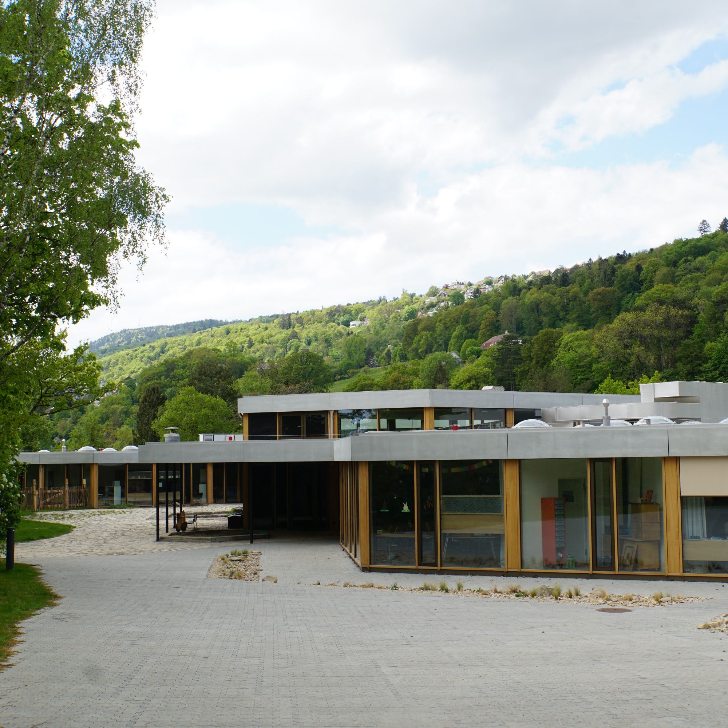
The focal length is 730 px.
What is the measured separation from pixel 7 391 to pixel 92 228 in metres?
3.38

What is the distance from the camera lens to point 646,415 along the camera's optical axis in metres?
30.9

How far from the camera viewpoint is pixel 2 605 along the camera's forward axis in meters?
11.6

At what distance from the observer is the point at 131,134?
17031 mm

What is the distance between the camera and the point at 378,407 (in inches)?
1224

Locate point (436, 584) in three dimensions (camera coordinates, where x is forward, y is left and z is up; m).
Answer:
(15.14, -1.50, -4.59)

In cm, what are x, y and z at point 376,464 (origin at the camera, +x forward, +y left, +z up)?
(1717, -29, -237)

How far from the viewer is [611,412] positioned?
32.2 m

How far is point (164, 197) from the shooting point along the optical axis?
1798 cm

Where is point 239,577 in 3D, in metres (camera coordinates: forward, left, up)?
(16.89, 2.89, -4.95)

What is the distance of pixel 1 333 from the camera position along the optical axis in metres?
12.6

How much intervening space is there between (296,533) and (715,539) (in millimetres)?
16361

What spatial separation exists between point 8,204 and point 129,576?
28.1ft

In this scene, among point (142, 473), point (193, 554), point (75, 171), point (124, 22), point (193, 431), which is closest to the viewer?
point (75, 171)

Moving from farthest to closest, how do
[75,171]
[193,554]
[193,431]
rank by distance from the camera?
[193,431] → [193,554] → [75,171]

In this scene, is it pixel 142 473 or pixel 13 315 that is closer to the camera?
pixel 13 315

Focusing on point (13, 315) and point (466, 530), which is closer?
point (13, 315)

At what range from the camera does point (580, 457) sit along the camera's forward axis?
16.1m

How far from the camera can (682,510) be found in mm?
15539

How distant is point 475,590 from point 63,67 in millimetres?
12170

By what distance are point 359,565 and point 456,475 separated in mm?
3306

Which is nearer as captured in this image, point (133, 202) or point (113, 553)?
point (133, 202)

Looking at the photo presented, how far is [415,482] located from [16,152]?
413 inches
